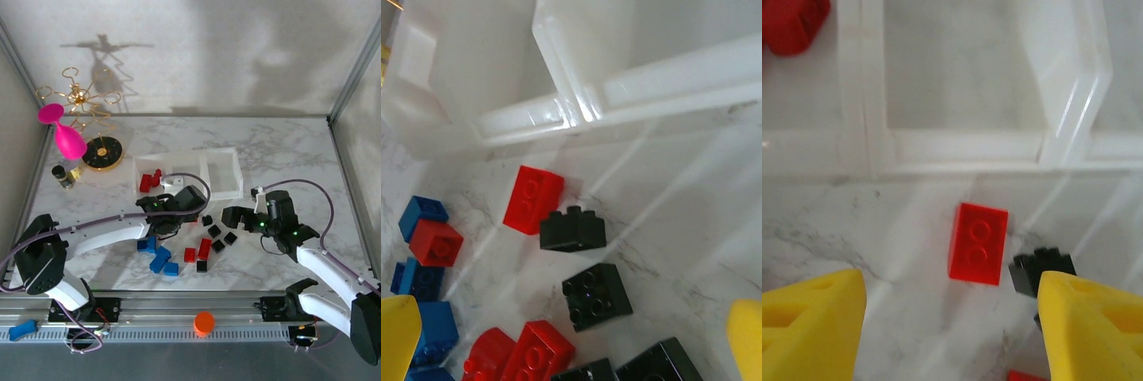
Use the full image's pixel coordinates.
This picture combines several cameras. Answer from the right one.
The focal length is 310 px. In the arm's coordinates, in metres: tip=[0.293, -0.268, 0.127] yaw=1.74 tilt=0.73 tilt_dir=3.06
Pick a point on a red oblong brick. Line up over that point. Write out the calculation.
Red oblong brick: pixel (978, 242)
Where the gripper would land: (914, 265)
Error right in the image ~ 0.037 m
Error up in the image ~ 0.015 m
Image right, in the arm's axes = (cos(yaw), sin(yaw)) = (cos(1.74), sin(1.74)) = (-0.168, 0.986)
Image up, in the arm's axes = (-sin(yaw), cos(yaw)) = (-0.986, -0.168)
Move = error right * image right + error up * image up = 0.037 * (-0.168, 0.986) + 0.015 * (-0.986, -0.168) = (-0.021, 0.034) m
Target = tip + move = (0.293, -0.268) + (-0.021, 0.034) = (0.272, -0.234) m
Length of the move = sqrt((-0.021)**2 + 0.034**2) = 0.040 m
Lined up to begin with (within 0.02 m)? 0.040 >= 0.02, so no
